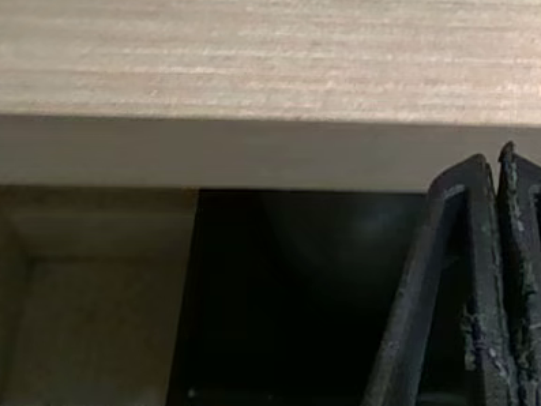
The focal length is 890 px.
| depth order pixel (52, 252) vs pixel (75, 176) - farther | pixel (52, 252) |
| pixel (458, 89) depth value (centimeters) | 14.5 |
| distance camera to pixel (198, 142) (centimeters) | 14.7 |
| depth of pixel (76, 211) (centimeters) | 43.9 |
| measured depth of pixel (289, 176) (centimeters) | 15.1 |
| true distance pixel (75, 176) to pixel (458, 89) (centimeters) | 6.5 |
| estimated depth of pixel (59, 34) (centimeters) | 15.5 |
